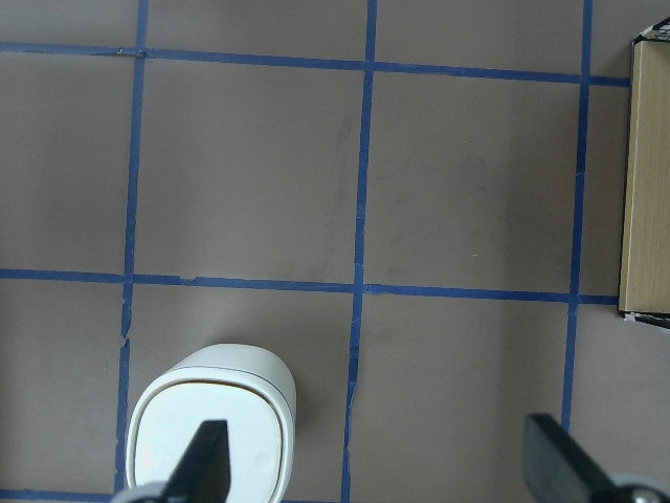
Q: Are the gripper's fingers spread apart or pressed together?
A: Spread apart
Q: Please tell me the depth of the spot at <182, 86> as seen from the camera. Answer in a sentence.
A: Judging by eye, the spot at <182, 86> is 0.508 m from the camera.
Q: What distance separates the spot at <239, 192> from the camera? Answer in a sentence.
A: Judging by eye, the spot at <239, 192> is 0.514 m from the camera.
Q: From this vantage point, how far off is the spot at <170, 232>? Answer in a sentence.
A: The range from the camera to the spot at <170, 232> is 0.513 m.
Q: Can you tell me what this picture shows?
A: A grey surface marked with a grid of blue lines, with a rounded white object at the lower left, part of a pale wooden-looking item at the right edge, and dark gripper fingers at the bottom.
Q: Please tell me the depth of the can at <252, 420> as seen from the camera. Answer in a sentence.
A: The can at <252, 420> lies at roughly 0.385 m from the camera.
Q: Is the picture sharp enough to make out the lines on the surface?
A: Yes, the lines on the surface look clear and in focus.
